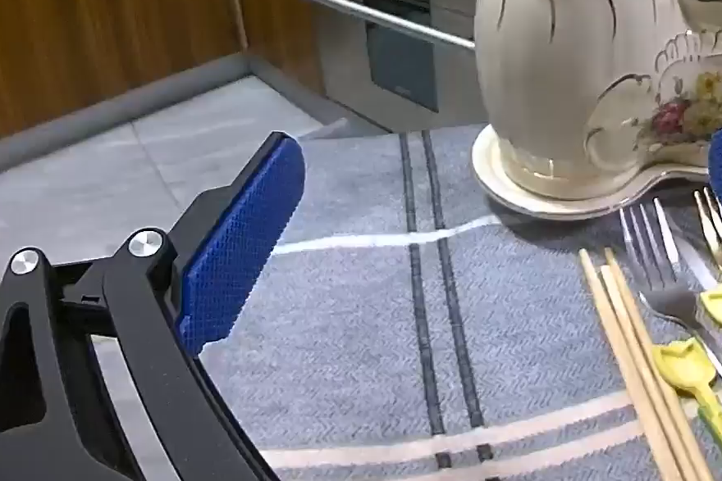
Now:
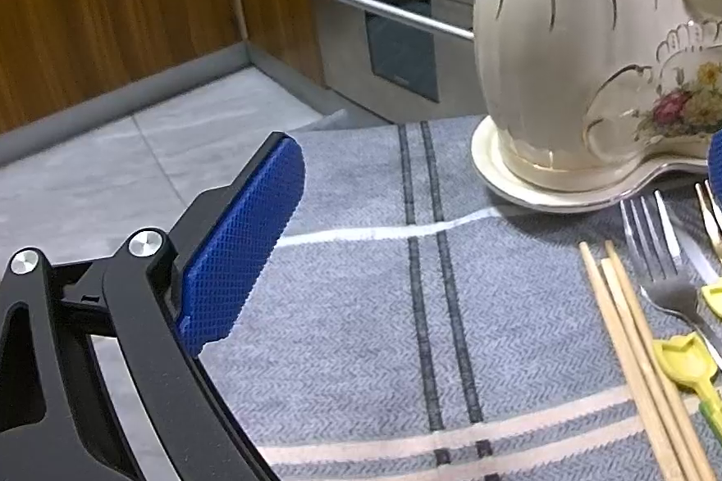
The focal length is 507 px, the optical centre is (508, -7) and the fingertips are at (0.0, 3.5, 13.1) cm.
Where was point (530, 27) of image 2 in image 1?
[531, 37]
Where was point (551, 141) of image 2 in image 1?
[552, 150]
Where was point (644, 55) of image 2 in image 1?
[643, 64]
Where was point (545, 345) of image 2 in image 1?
[546, 351]
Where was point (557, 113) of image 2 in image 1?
[557, 122]
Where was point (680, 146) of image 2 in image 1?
[679, 154]
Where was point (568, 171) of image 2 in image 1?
[568, 180]
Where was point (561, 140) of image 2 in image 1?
[561, 149]
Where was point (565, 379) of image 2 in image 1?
[565, 385]
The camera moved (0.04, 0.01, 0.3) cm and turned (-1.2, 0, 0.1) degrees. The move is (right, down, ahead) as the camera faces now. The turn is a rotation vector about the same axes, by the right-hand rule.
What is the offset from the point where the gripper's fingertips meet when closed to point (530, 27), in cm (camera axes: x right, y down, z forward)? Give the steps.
In image 1: (531, 37)
Lens distortion: small
Corrected for the turn = (531, 37) rotated by (1.2, 0, -0.1) degrees = (531, 26)
Parallax in x = 531 - 530 = 1 px, too small to triangulate
Depth by eye: about 19.7 cm
Right of the camera = (x - centre x) * depth / focal length = (530 - 508) * 19.7 / 507 = 0.9 cm
Down from the camera = (y - centre y) * depth / focal length = (27 - (-7)) * 19.7 / 507 = 1.3 cm
From the fingertips = (right, down, depth) - fingertips = (0.9, 1.3, 19.7) - (0.0, 3.5, 13.1) = (0.9, -2.2, 6.6) cm
Between the fingers? no
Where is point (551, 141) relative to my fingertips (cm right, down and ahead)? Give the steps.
In image 1: (552, 150)
Lens distortion: small
Corrected for the turn = (552, 150) rotated by (1.2, 0, -0.1) degrees = (552, 138)
Parallax in y = 138 - 141 = -3 px, too small to triangulate
Depth by eye: about 21.5 cm
Right of the camera: about 1.9 cm
Down from the camera: about 6.5 cm
From the fingertips = (right, down, depth) - fingertips = (1.9, 6.5, 21.5) - (0.0, 3.5, 13.1) = (1.9, 3.0, 8.4) cm
Between the fingers? no
